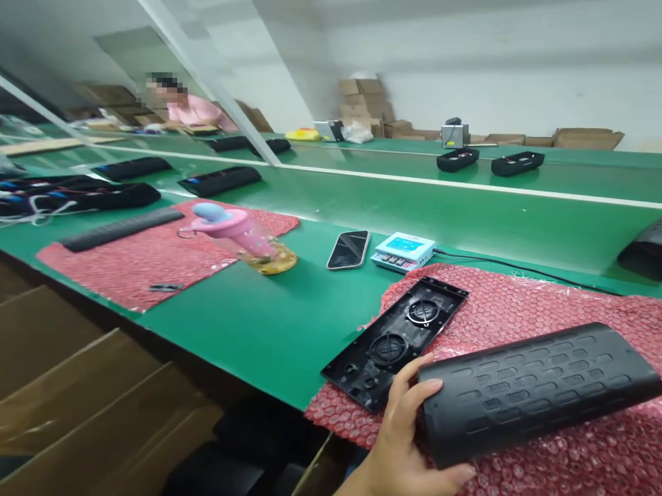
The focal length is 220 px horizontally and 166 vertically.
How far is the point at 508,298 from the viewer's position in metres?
0.285

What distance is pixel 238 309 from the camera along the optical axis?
54.1cm

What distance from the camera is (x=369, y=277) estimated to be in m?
0.490

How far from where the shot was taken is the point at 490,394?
0.505ft

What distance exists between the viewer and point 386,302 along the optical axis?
1.268 ft

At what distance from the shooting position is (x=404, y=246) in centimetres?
44.0

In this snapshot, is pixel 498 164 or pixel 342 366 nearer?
pixel 342 366

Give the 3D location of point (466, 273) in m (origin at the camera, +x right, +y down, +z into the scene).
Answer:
(0.227, 0.067, 0.355)

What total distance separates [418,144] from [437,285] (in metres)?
1.461

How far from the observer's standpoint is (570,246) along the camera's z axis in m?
0.339

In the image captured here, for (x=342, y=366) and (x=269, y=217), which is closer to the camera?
(x=342, y=366)

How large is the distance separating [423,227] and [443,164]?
501mm

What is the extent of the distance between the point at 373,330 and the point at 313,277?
0.769 ft

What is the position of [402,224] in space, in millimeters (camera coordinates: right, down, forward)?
(174, -88, 602)

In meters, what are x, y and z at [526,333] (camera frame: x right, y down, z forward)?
(0.256, 0.170, 0.232)

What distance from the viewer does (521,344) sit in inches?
6.66

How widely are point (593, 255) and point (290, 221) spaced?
31.64 inches

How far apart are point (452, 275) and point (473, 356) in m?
0.212

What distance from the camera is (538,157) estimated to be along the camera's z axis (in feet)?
2.022

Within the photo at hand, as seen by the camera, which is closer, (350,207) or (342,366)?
(342,366)

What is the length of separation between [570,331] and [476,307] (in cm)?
15.5
